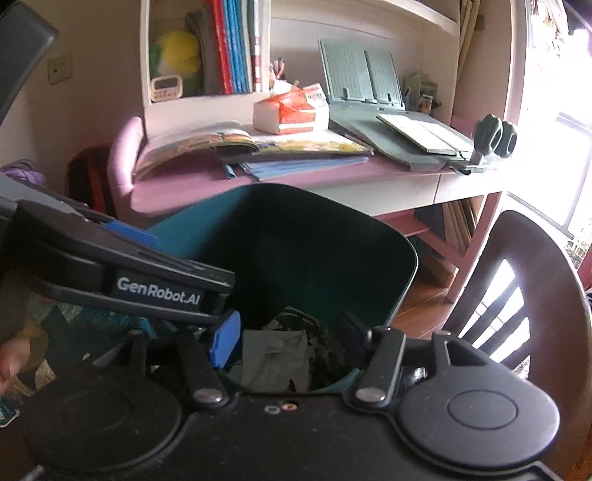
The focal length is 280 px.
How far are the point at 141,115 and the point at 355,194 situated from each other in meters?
0.50

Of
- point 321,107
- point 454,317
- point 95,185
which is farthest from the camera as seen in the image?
point 95,185

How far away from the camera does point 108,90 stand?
54.2 centimetres

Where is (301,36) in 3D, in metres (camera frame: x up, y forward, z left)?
(0.664, 0.658, -0.030)

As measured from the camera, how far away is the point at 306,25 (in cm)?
64.1

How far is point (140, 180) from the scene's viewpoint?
12.99 inches

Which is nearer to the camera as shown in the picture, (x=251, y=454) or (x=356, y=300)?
(x=251, y=454)

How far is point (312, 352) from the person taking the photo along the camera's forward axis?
1.087ft

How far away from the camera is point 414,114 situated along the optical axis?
28.58 inches

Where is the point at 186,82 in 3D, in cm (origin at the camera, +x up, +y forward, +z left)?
(39.5, 52.1, 24.7)

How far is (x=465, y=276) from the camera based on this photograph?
1.03 metres

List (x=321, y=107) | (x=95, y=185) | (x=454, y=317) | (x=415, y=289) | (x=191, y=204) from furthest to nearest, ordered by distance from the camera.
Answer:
1. (x=415, y=289)
2. (x=95, y=185)
3. (x=321, y=107)
4. (x=454, y=317)
5. (x=191, y=204)

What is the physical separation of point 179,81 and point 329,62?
1.394 ft

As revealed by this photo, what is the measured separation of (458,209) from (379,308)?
0.98 m

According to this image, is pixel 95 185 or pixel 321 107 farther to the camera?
pixel 95 185

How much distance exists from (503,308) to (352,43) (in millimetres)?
827

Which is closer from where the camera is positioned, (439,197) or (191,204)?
(191,204)

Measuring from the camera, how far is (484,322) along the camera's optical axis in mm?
309

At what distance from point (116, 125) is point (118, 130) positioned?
0.02 m

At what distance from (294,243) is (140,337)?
26.8 cm

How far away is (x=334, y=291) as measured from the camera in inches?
13.23

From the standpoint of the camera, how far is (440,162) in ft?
1.45

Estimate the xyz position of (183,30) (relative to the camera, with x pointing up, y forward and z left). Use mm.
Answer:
(535, 466, 264)
